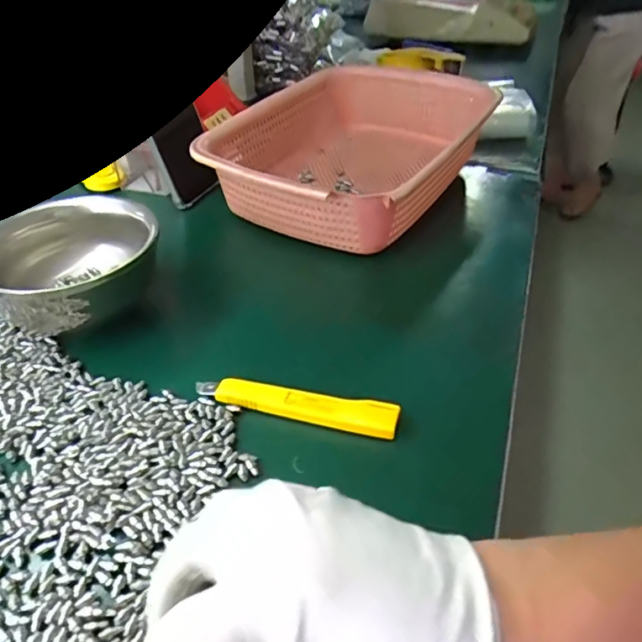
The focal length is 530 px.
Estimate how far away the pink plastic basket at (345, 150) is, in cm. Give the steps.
Opposite edges: (243, 219), (482, 83)
Actual span across the line of sight ~ 27.9 cm
Apparent span = sqrt((482 - 243)**2 + (219 - 83)**2) = 275 px
Depth = focal length * actual span / apparent span = 530 * 27.9 / 275 = 53.8 cm
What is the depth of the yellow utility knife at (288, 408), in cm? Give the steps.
Opposite edges: (196, 389), (398, 422)
Actual span across the line of sight ~ 12.5 cm
Apparent span = sqrt((398 - 196)**2 + (422 - 389)**2) = 205 px
Depth = focal length * actual span / apparent span = 530 * 12.5 / 205 = 32.3 cm
